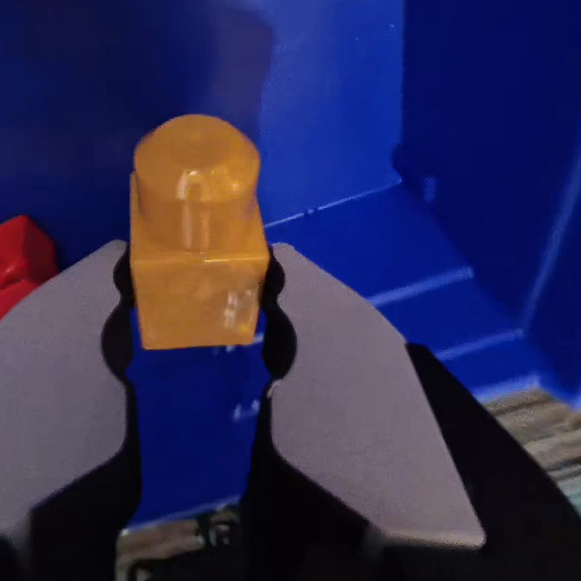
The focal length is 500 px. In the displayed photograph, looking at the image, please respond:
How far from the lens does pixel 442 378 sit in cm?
9.2

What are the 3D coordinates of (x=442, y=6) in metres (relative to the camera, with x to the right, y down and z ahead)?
(0.039, -0.077, 0.147)

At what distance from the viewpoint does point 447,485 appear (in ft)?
0.24

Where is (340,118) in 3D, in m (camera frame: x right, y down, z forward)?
(0.015, -0.060, 0.184)

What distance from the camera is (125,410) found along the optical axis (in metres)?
0.07

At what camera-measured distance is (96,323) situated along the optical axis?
0.09 m

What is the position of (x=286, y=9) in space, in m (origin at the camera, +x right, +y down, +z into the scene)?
(-0.003, -0.083, 0.150)

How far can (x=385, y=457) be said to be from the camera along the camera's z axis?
75 mm

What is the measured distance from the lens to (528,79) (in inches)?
5.13

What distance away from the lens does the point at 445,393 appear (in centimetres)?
8.9

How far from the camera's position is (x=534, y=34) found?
123 mm

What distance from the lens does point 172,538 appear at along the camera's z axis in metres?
2.56
